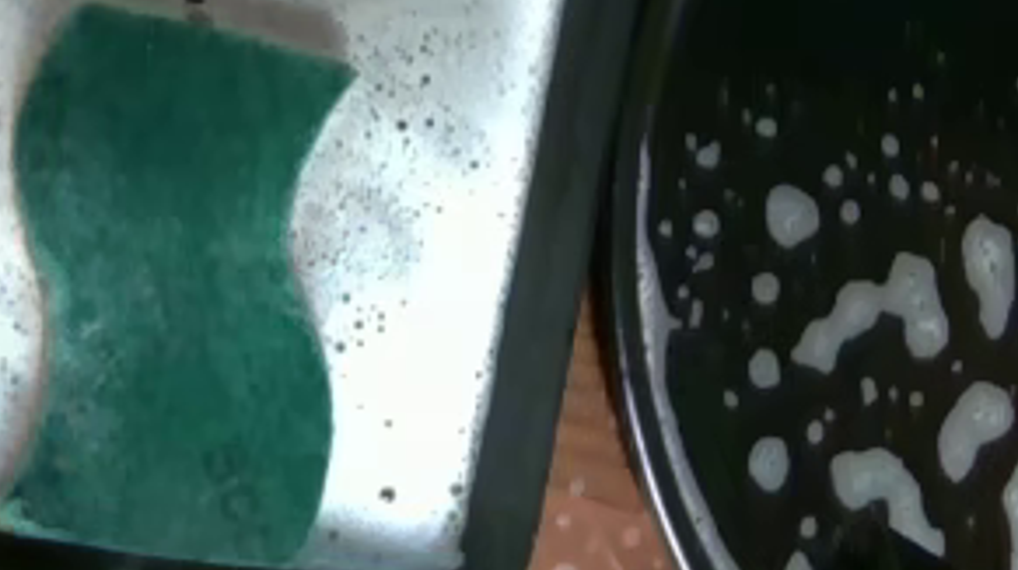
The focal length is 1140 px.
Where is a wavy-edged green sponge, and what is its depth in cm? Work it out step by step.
Location: (169, 298)
Edges: (155, 558), (189, 24)
Apparent span = √((189 - 155)² + (558 - 24)²) = 535 px
Real span ≈ 11.3 cm
Distance = focal length · real span / apparent span = 1140 · 11.3 / 535 = 24.1 cm
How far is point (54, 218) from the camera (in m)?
0.238
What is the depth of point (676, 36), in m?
0.304
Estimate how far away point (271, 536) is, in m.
0.241
